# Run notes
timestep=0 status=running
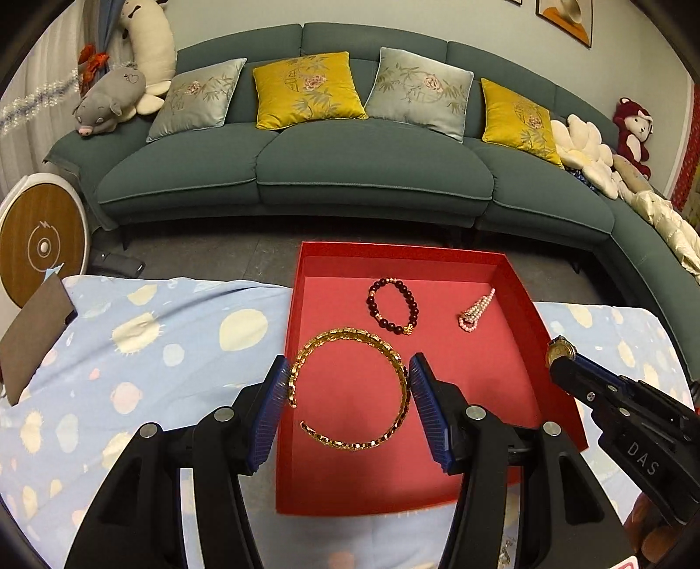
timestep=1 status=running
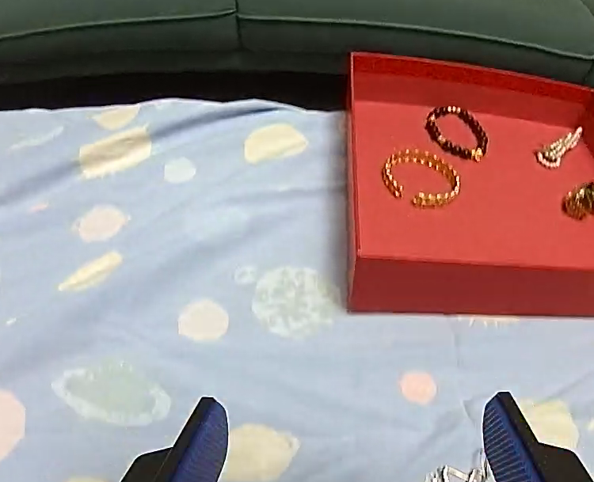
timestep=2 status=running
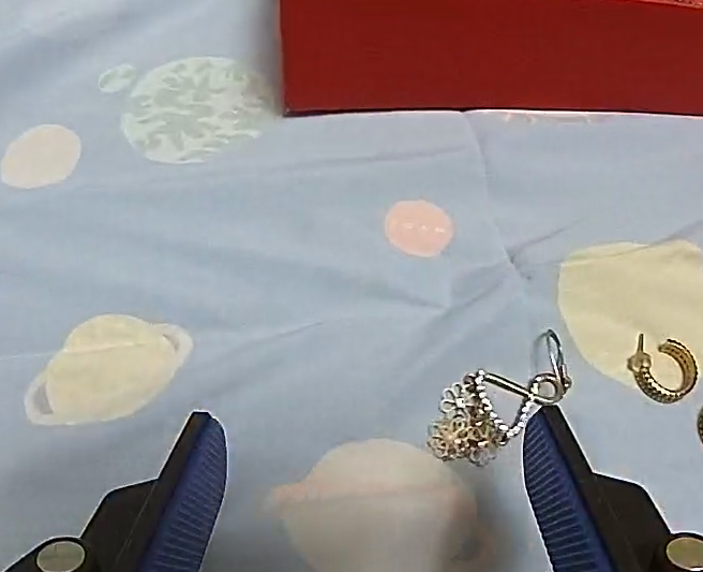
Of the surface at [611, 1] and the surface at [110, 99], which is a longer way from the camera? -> The surface at [110, 99]
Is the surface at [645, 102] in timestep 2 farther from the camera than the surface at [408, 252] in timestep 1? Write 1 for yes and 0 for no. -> 0
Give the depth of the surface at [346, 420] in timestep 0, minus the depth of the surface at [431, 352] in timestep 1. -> -5.9 centimetres
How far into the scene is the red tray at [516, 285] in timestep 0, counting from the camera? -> 26.4 centimetres
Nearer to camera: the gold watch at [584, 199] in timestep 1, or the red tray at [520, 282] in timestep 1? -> The red tray
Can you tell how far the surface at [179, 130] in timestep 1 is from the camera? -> 40.0 centimetres
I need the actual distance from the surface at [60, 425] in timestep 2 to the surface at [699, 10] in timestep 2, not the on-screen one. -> 21.7 centimetres
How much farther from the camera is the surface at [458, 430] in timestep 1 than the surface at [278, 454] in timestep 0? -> 9.0 centimetres
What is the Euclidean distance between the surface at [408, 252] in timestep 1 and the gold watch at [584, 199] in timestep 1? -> 16.1 centimetres
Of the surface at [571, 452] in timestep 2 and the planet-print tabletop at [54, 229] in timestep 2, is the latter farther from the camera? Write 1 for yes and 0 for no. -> 1
